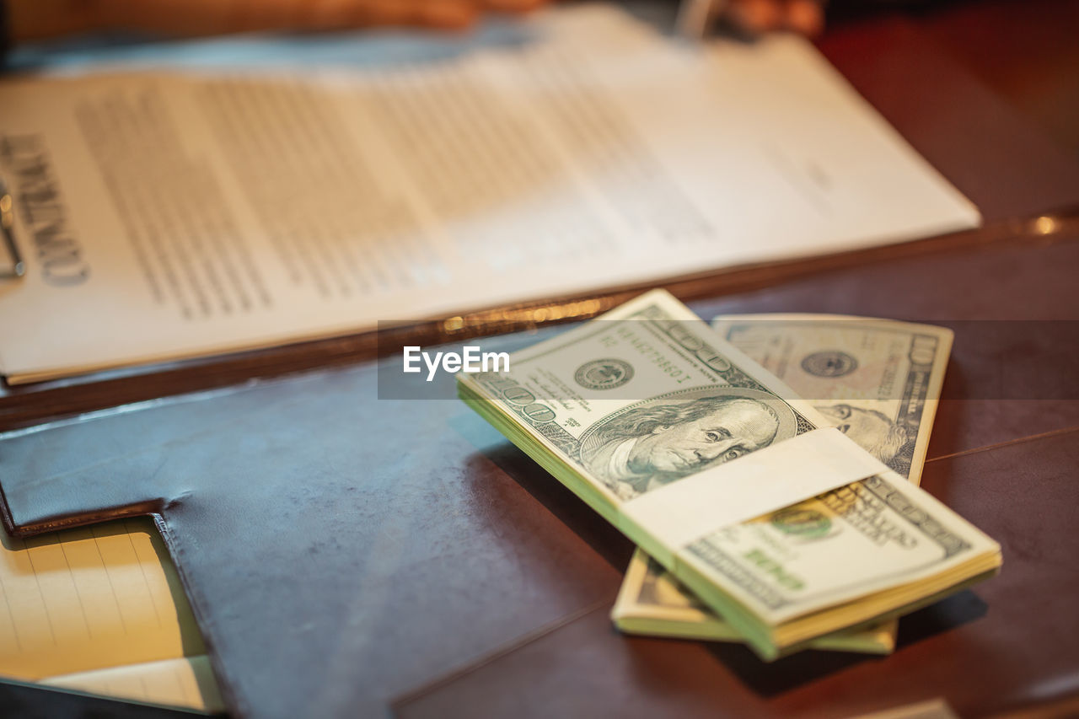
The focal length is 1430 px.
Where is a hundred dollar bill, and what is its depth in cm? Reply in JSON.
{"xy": [729, 476], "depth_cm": 37.3}
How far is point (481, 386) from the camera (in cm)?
40.6
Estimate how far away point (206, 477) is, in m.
0.405
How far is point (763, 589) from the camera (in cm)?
34.2
